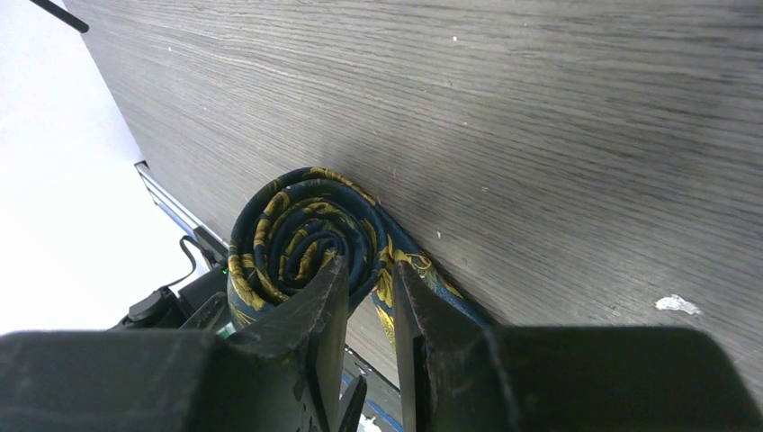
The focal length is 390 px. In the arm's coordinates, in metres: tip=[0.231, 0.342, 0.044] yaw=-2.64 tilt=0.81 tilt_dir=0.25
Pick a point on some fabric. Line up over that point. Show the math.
Fabric: at (310, 218)
Going straight down, the gripper lands at: (425, 227)
Error right in the picture ≈ -0.043 m
Error up in the picture ≈ -0.003 m
Picture right, in the arm's axes = (cos(yaw), sin(yaw)) = (cos(-2.64), sin(-2.64)) = (-0.877, -0.481)
Picture up, in the arm's axes = (-sin(yaw), cos(yaw)) = (0.481, -0.877)
Move = error right · picture right + error up · picture up = -0.043 · (-0.877, -0.481) + (-0.003) · (0.481, -0.877) = (0.036, 0.023) m
Target = tip + move = (0.231, 0.342) + (0.036, 0.023) = (0.267, 0.365) m
Distance to move = √(0.036² + 0.023²) = 0.043 m
Lined up to begin with (within 0.02 m)? 0.043 ≥ 0.02, so no
